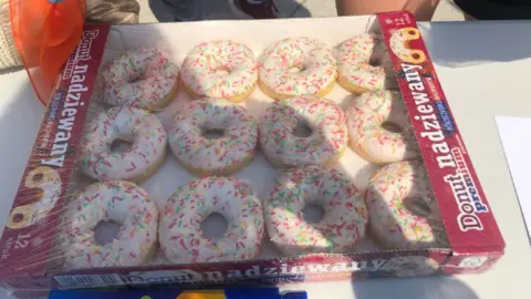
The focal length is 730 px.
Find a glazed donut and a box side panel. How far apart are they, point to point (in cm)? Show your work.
Glazed donut: at (199, 208), depth ≈ 63.4 cm
Box side panel: at (263, 271), depth ≈ 57.7 cm
Offset across the image ≈ 7.2 cm
Depth offset = 63.4 − 57.7 = 5.7 cm
Total distance = √(offset across the image² + depth offset²) = √(7.2² + 5.7²) = 9.2 cm
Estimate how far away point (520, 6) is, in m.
0.786
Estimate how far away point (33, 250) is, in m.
0.572
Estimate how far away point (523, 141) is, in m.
0.706
